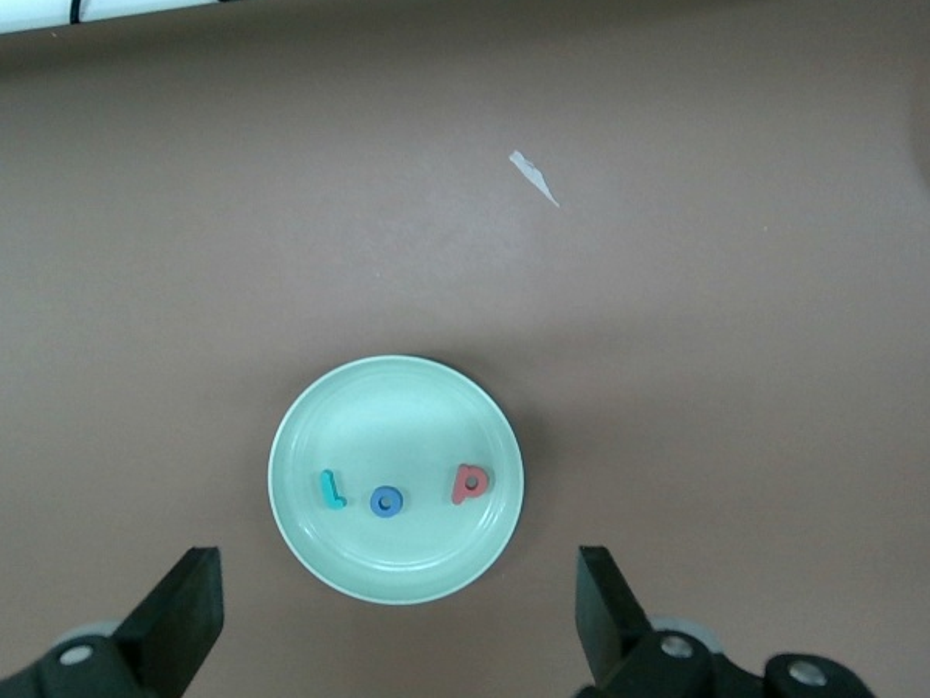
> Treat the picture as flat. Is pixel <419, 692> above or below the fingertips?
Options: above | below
below
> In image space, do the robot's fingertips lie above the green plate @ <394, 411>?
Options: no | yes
no
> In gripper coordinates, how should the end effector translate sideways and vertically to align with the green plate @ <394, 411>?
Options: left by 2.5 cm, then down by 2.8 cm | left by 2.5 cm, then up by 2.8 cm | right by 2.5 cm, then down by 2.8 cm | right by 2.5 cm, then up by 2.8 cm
left by 2.5 cm, then down by 2.8 cm
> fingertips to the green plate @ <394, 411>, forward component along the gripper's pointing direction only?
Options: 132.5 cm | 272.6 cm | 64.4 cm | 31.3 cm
31.3 cm
